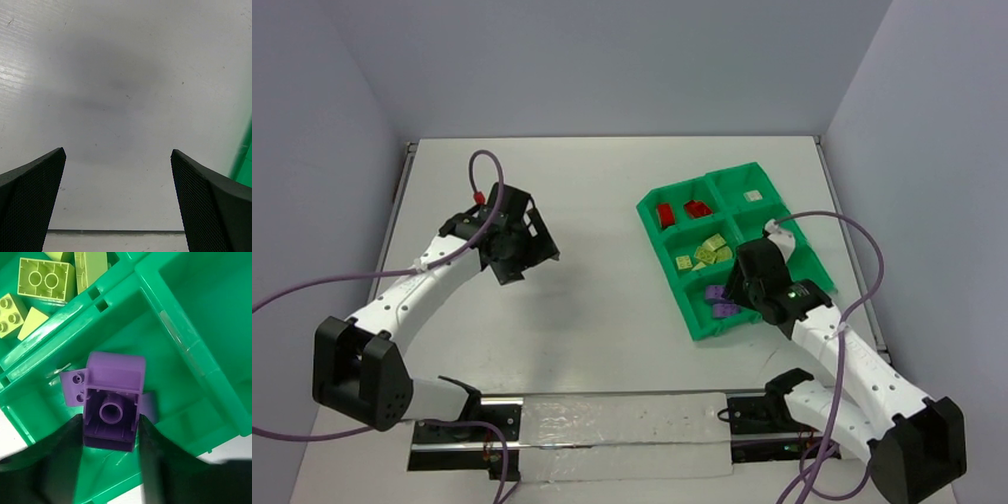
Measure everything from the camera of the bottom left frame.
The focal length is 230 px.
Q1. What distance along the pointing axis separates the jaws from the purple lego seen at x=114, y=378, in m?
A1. 0.006 m

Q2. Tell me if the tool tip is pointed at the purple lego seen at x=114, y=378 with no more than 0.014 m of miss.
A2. no

